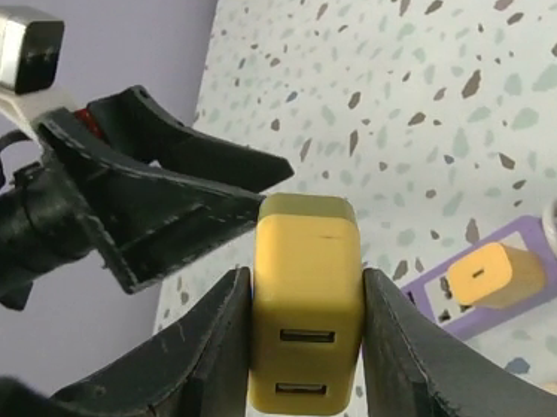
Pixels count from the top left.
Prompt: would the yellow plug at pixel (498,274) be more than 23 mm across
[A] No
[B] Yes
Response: B

